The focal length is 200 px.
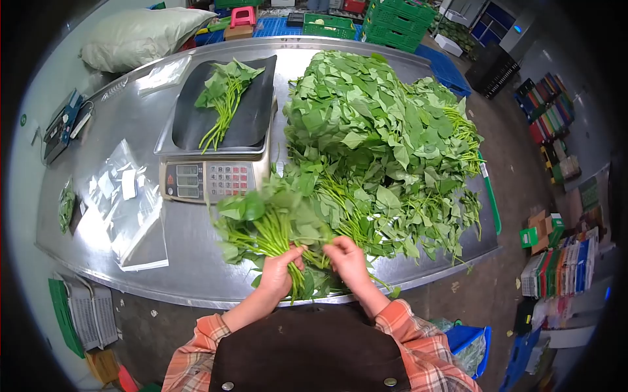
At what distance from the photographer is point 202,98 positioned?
0.430m

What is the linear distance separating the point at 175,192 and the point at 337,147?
0.456 metres

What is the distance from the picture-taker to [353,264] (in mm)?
363

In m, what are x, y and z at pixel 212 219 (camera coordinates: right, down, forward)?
(-0.250, 0.056, 0.431)

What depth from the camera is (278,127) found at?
1.936 feet

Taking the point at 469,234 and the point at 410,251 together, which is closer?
the point at 410,251

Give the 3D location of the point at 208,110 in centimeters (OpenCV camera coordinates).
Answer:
(-30.3, -23.9, 46.4)

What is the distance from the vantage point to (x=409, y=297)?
3.561ft

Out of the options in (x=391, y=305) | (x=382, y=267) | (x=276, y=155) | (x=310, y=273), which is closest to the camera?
(x=391, y=305)

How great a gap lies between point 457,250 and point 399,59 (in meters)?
1.013

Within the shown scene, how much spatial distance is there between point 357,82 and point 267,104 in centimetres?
22.1

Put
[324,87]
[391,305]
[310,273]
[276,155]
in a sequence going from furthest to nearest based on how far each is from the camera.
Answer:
1. [276,155]
2. [310,273]
3. [324,87]
4. [391,305]

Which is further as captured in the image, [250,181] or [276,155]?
[276,155]

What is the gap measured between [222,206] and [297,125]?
0.230 m

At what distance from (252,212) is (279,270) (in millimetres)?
121

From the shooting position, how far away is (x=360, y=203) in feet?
1.751

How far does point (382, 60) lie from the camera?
0.521 metres

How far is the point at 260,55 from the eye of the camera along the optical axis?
2.391ft

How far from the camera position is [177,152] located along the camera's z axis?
421mm

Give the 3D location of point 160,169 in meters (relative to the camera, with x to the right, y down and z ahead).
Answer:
(-0.453, -0.078, 0.446)

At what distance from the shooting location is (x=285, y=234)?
0.386 metres

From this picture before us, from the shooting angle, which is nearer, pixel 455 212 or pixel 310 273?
pixel 310 273

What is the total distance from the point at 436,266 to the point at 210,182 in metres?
0.695
